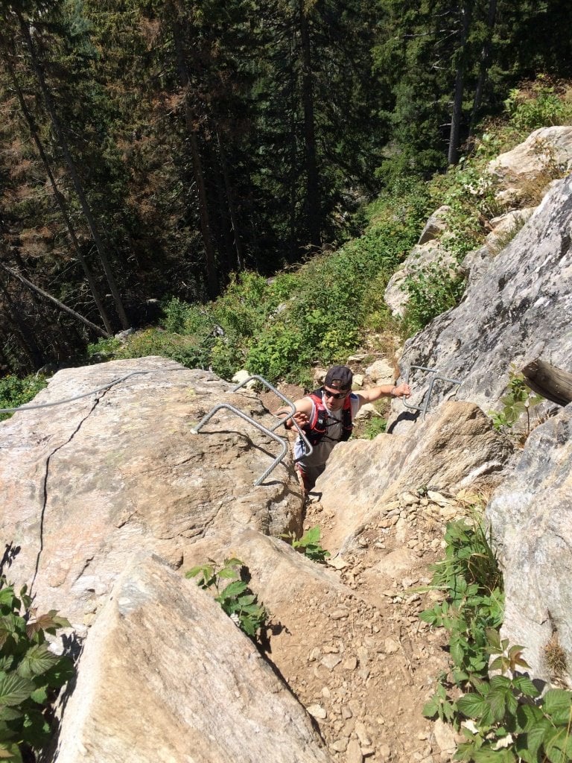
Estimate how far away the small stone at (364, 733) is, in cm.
234.4
